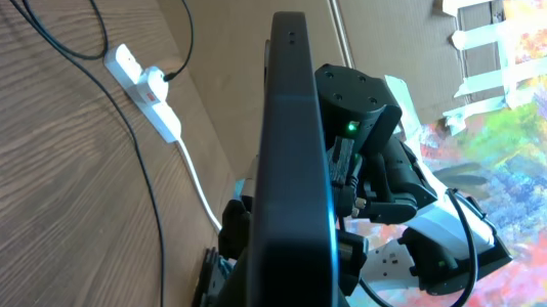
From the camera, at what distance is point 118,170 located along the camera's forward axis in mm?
483

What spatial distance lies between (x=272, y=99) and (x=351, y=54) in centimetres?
92.2

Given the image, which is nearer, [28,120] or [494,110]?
[28,120]

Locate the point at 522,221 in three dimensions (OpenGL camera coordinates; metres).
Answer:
(0.889, -0.243, -1.191)

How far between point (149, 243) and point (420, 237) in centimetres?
40.1

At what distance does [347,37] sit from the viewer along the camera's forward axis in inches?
36.03

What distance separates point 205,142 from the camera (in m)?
0.91

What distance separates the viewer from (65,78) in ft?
1.40

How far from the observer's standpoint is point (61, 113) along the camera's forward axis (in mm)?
404

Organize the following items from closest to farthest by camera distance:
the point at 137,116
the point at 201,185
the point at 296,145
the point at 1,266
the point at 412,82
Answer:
the point at 296,145 → the point at 1,266 → the point at 137,116 → the point at 201,185 → the point at 412,82

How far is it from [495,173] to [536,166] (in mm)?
129

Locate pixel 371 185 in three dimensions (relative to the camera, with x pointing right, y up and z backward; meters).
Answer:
(0.085, -0.028, -0.293)

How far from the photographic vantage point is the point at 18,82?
1.160 feet

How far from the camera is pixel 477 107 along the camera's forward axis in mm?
1013

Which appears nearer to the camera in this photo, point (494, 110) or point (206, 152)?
point (206, 152)

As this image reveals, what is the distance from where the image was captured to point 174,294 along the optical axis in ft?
1.73

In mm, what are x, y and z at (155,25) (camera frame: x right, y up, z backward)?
(-292, 318, -808)

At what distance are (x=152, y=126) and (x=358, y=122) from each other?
0.49 metres

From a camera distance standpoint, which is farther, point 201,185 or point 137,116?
point 201,185

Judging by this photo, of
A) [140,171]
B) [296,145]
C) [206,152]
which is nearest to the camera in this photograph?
[296,145]

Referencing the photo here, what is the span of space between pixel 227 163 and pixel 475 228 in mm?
745

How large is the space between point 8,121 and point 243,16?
2.230 ft

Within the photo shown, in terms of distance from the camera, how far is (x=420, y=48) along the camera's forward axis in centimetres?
93.4
